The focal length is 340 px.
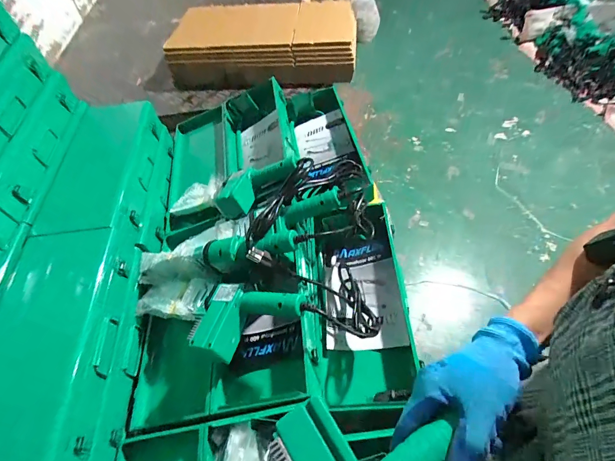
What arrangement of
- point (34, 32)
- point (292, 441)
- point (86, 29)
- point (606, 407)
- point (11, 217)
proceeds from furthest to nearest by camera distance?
point (86, 29)
point (34, 32)
point (11, 217)
point (292, 441)
point (606, 407)

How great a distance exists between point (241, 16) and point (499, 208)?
1304 mm

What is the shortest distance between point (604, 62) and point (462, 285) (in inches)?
69.67

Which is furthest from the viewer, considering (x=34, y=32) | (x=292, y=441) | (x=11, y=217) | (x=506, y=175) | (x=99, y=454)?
(x=506, y=175)

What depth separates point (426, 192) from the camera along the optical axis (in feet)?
5.074

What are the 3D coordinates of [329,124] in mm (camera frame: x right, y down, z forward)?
(56, -269, 855)

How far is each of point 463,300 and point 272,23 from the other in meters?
1.210

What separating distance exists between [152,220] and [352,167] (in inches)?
17.54

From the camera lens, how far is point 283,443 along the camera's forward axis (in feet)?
0.917

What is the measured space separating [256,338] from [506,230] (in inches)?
51.40

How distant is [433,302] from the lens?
1325 mm

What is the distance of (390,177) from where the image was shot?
1.587 metres

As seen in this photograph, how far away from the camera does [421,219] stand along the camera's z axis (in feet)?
4.963

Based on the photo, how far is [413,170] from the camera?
1633mm

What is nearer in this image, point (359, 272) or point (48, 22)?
point (359, 272)

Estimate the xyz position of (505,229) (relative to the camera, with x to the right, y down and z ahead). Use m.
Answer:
(0.857, -0.004, 1.454)

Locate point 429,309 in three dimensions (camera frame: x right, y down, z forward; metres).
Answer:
(0.475, 0.307, 1.315)

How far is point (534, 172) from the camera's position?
64.44 inches

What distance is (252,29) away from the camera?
1.131 m

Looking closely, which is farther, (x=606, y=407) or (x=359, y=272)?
(x=359, y=272)

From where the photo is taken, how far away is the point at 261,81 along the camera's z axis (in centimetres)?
95.4

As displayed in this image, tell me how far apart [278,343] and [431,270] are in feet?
3.284

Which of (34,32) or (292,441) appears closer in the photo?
(292,441)
